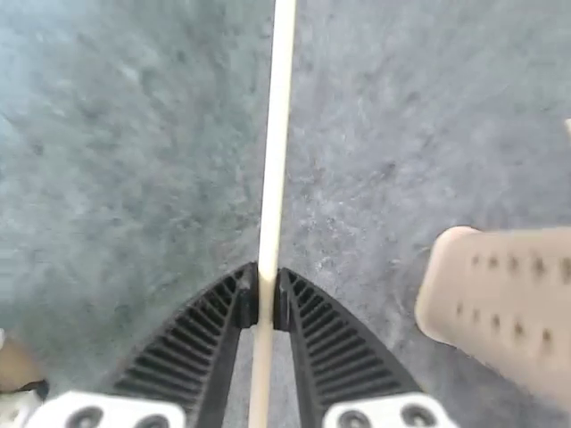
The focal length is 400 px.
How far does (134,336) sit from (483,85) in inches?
9.89

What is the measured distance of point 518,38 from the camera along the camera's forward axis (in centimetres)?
24.3

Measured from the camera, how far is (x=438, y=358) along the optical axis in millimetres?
240

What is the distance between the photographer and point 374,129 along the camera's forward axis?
23.7cm

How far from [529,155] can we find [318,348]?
21.1 centimetres

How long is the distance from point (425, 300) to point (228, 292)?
157 mm

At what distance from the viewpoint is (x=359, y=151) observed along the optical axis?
0.24 m

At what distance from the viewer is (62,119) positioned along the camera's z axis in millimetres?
224

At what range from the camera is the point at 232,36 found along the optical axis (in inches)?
9.02

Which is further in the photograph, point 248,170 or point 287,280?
point 248,170

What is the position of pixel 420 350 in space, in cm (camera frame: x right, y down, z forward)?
(7.5, 8.1, 23.9)

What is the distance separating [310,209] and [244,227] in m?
0.04

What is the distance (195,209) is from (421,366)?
162 mm

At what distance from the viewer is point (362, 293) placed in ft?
0.78

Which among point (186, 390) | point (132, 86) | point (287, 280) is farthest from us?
point (132, 86)

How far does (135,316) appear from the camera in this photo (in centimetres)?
22.9

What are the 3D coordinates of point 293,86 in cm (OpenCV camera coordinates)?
(0.0, -7.4, 23.3)

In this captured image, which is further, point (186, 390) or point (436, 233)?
point (436, 233)

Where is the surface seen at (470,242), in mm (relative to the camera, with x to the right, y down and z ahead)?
(97, 15, 221)

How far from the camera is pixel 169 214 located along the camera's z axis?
0.23 meters

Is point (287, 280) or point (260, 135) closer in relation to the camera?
point (287, 280)

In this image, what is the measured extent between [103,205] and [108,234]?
1.6cm

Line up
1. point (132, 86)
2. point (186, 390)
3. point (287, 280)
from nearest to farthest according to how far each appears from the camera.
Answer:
1. point (186, 390)
2. point (287, 280)
3. point (132, 86)
